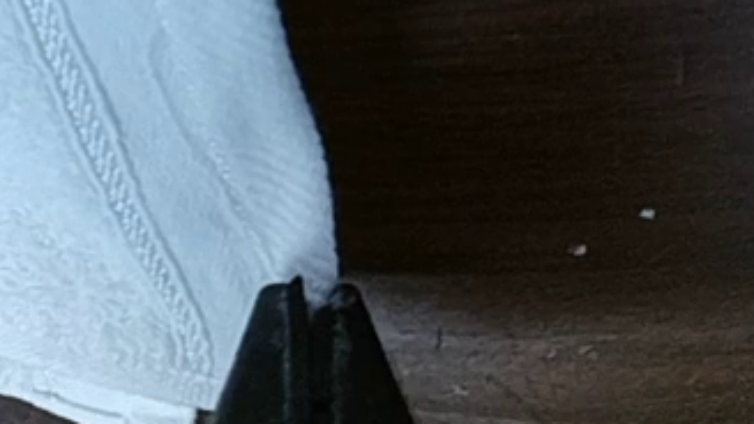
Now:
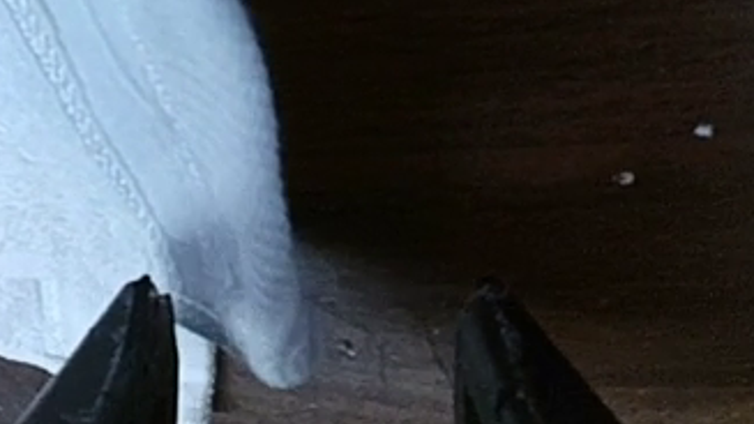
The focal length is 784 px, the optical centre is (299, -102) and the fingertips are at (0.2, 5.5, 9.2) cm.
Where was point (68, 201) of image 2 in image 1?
[80, 287]
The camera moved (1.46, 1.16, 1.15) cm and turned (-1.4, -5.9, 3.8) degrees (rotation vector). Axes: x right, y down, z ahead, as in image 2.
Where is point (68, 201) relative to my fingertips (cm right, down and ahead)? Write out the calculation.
In image 1: (80, 287)
Lens distortion: significant, but it mostly cancels in the depth
Corrected for the turn = (80, 287) rotated by (1.4, 5.9, -3.8) degrees = (191, 266)
Shift in x = 191 − 68 = 123 px
Pixels from centre = 191 − 299 = -108 px
Depth = (focal length × move right − pixels from centre × move ahead) / shift = (784 × 1.46 − (-108) × 1.15) / 123 = (1144.64 − (-124.2)) / 123 = 1268.84 / 123 = 10.3 cm
Right of the camera ≈ -3.3 cm
Down from the camera ≈ 4.3 cm
Offset = (right, down, depth) − fingertips = (-3.3, 4.3, 10.3) − (0.2, 5.5, 9.2) = (-3.5, -1.2, 1.1) cm
If I closed now, would that point be between the fingertips? maybe
